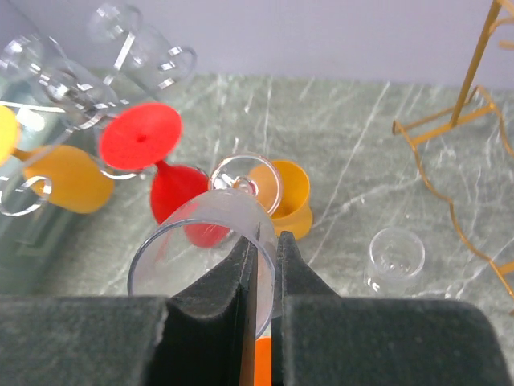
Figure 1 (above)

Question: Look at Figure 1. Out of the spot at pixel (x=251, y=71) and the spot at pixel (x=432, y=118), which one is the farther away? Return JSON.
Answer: {"estimate": "spot at pixel (x=251, y=71)"}

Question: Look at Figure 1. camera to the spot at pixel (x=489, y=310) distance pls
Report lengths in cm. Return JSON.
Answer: {"estimate_cm": 47.5}

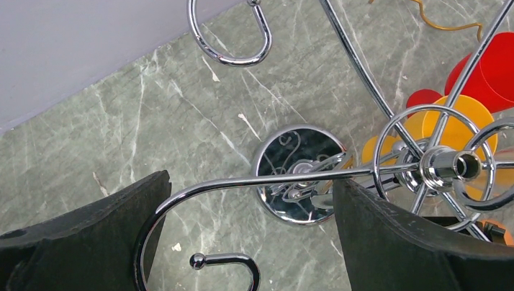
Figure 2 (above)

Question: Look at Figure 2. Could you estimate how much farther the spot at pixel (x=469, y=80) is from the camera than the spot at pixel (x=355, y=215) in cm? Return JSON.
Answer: {"estimate_cm": 23.9}

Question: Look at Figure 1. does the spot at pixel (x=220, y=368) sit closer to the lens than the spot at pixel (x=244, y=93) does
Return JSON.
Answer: {"estimate": true}

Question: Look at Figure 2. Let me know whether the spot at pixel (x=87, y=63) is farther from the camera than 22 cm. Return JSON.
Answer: {"estimate": true}

